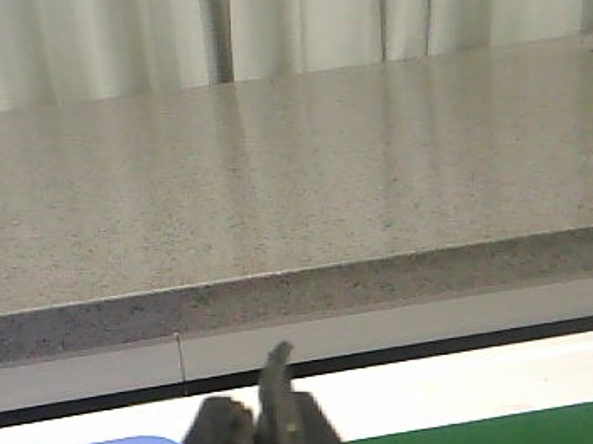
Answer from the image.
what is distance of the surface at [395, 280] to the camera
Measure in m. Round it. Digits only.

0.62

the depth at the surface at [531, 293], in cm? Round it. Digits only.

65

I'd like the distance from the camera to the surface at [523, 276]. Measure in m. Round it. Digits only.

0.64

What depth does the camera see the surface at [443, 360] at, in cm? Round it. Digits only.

65

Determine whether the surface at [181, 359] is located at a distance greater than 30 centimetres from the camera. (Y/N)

Y

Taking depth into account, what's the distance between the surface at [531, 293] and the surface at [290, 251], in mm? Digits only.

191

